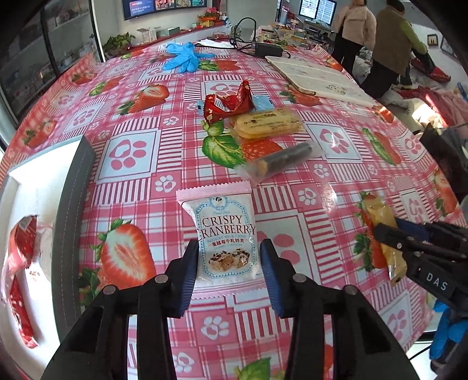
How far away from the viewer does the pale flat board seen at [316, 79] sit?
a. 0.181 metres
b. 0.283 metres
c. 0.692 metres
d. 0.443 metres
b
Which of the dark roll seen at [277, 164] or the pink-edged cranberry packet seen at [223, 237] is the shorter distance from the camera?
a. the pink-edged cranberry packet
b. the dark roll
a
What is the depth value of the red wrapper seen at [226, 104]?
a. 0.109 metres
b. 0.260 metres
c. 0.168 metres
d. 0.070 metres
c
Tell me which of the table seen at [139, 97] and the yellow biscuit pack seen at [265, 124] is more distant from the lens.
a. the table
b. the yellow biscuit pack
a
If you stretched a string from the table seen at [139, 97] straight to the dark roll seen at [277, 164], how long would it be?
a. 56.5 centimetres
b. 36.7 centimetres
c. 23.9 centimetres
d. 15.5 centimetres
c
